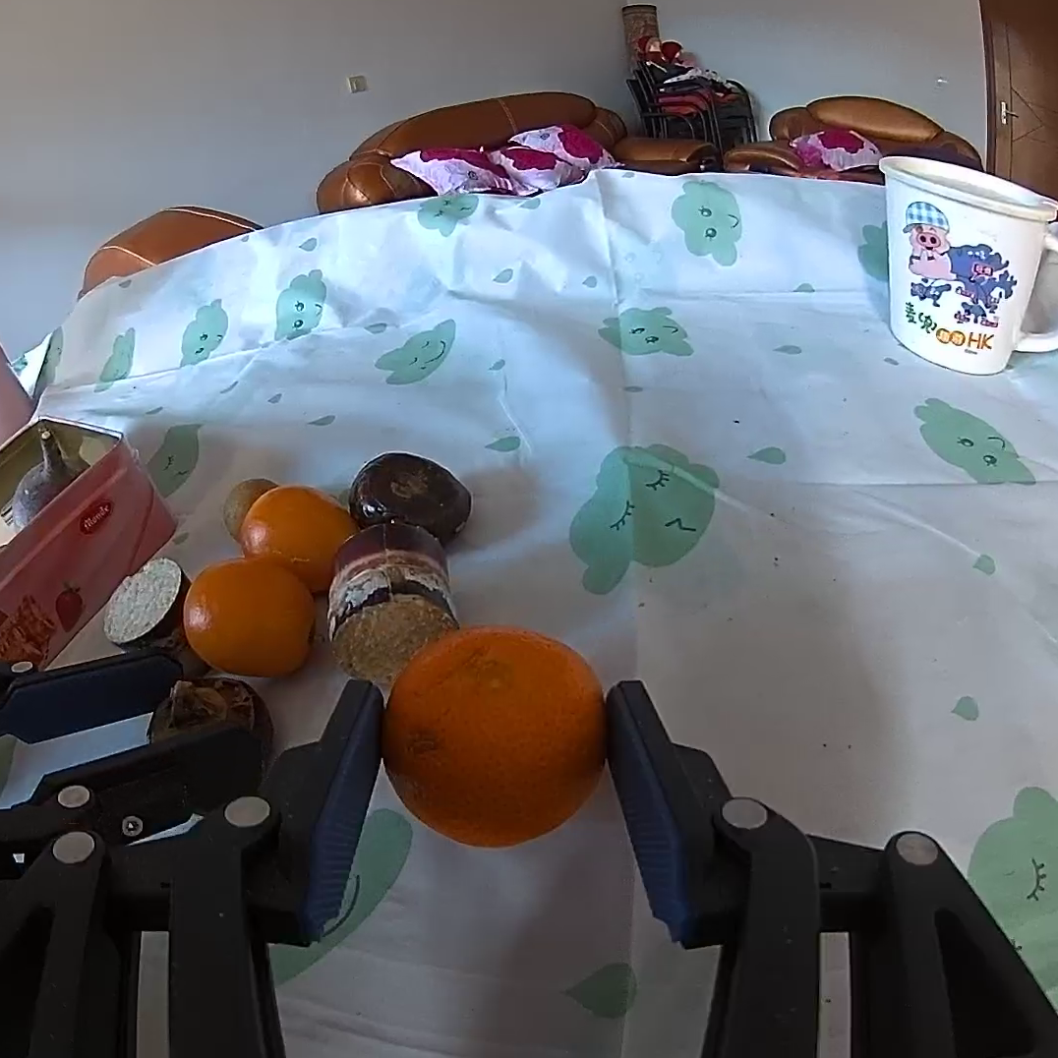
Prompt: Were the photo reflected across its vertical midline, where would the white cartoon mug end up, right or left?
Response: left

Prompt: If the white cartoon mug were slid straight up to the top edge of the photo, would it still be in the left half?
Response: no

Prompt: Once the picture is rotated 180 degrees, which would have the larger top-origin y pixel value, the white cartoon mug or the orange seen at <496, 713>?
Response: the white cartoon mug

